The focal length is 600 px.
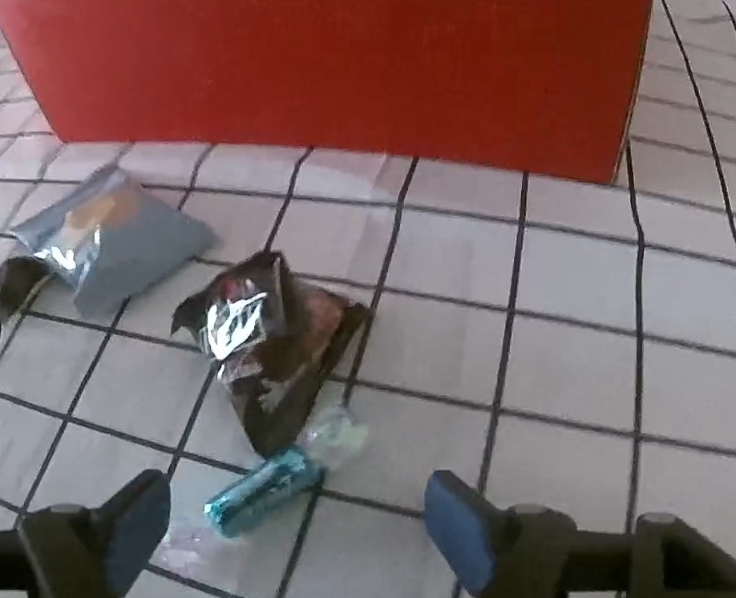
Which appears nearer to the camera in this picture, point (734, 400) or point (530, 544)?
point (530, 544)

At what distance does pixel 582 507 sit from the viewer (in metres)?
0.159

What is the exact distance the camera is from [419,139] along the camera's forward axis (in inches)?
9.44

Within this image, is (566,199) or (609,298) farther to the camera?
(566,199)

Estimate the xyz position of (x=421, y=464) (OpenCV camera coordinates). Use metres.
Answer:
(0.016, 0.048, 0.171)

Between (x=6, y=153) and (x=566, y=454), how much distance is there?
1.049 ft

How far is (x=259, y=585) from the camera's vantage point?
152 mm

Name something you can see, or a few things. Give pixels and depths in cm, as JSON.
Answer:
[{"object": "blue candy", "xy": [262, 487], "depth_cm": 15.7}]

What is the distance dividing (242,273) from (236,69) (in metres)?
0.105

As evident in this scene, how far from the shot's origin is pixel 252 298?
0.163m

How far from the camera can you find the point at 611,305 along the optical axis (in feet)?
0.654

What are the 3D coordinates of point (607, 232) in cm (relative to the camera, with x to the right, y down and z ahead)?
(9.3, -2.7, 21.9)

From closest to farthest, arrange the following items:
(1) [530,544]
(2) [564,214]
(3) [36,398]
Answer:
(1) [530,544] → (3) [36,398] → (2) [564,214]

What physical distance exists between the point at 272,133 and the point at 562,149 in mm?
123

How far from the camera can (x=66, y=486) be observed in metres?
0.172

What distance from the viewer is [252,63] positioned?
221mm

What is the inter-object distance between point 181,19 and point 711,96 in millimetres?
265

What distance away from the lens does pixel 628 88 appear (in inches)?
7.58
